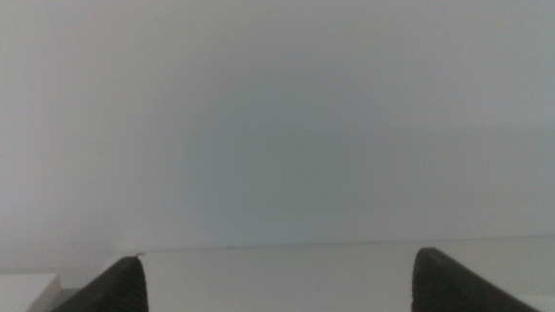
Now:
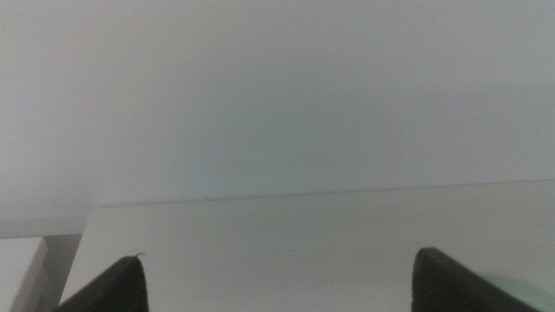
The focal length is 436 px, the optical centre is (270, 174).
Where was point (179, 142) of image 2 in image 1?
[202, 176]
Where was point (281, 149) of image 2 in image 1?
[303, 187]
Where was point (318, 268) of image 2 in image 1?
[345, 298]
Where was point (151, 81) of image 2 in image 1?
[182, 112]
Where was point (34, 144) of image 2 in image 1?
[64, 175]
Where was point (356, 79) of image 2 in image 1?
[375, 114]
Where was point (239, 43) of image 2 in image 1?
[265, 77]
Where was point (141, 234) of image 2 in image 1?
[155, 270]
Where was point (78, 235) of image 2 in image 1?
hidden
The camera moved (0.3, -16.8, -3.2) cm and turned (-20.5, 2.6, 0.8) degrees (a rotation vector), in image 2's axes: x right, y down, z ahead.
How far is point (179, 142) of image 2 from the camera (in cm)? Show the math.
Same point in image 1: (202, 176)
Lens distortion: small
With the camera's turn undone = (202, 176) rotated by (20.5, -2.6, -0.8) degrees = (175, 14)
Shift in y = 14 - 142 = -128 px
Pixels from centre = 14 - 174 = -160 px
Depth = (focal length * move down - pixels from centre * move ahead) / shift = (436 * (-16.8) - (-160) * (-3.2)) / (-128) = (-7324.8 - 512) / (-128) = -7836.8 / (-128) = 61.2 cm
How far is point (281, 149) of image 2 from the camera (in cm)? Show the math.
Same point in image 1: (303, 187)
Lens distortion: small
With the camera's turn undone = (303, 187) rotated by (20.5, -2.6, -0.8) degrees = (283, 25)
Shift in y = 25 - 149 = -124 px
Pixels from centre = 25 - 174 = -149 px
Depth = (focal length * move down - pixels from centre * move ahead) / shift = (436 * (-16.8) - (-149) * (-3.2)) / (-124) = (-7324.8 - 476.8) / (-124) = -7801.6 / (-124) = 62.9 cm
